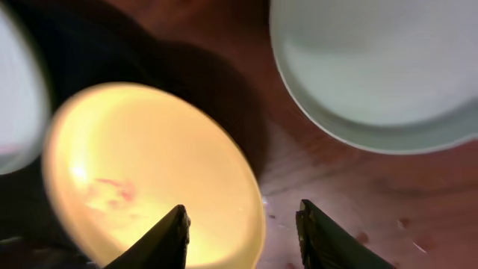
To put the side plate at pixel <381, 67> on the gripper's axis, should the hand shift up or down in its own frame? up
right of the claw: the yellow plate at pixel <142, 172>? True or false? false
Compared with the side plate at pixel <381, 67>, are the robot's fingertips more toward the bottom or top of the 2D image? bottom
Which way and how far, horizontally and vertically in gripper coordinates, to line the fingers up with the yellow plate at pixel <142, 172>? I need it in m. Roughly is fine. left: 0.08 meters and down: 0.04 meters
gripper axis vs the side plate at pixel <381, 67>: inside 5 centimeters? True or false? false
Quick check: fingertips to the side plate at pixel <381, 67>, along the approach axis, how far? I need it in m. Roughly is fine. about 0.10 meters
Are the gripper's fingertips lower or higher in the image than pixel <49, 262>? higher
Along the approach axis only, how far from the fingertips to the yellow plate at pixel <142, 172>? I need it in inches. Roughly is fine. about 4 inches
